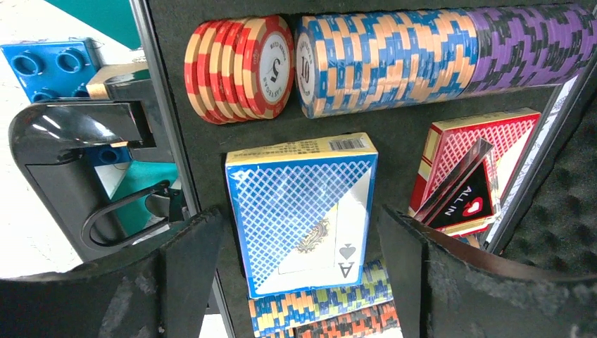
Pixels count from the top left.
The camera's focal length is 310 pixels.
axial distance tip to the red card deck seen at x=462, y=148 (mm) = 31
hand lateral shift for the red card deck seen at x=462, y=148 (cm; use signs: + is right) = +8.6
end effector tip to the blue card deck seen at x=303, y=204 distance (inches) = 0.3
